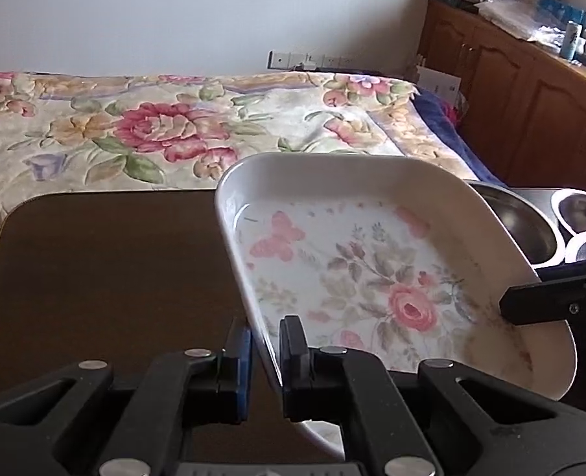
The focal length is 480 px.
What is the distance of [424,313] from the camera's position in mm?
196

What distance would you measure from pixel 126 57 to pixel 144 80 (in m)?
0.790

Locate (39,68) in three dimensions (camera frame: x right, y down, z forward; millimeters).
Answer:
(-1098, -733, 1806)

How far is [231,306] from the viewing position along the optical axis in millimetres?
337

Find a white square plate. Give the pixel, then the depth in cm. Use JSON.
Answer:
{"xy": [363, 274], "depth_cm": 20.1}

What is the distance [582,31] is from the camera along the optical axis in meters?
1.583

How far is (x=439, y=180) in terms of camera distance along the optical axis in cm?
23.8

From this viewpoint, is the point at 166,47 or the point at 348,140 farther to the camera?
the point at 166,47

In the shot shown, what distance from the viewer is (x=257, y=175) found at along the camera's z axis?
208 mm

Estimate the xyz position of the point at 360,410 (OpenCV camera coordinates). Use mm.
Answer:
(12, 29, 78)

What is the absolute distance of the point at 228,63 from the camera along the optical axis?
2.082 metres

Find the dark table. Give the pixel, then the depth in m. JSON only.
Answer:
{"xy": [111, 274], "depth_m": 0.339}

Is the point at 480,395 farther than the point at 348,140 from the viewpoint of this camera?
No

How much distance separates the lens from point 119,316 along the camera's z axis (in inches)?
12.23

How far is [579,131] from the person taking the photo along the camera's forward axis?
4.631ft

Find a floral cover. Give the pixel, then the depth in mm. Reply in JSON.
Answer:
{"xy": [150, 119], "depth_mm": 1108}

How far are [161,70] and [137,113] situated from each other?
1017 mm

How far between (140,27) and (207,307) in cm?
188.5

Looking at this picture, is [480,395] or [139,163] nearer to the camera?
[480,395]

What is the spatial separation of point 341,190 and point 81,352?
191 millimetres
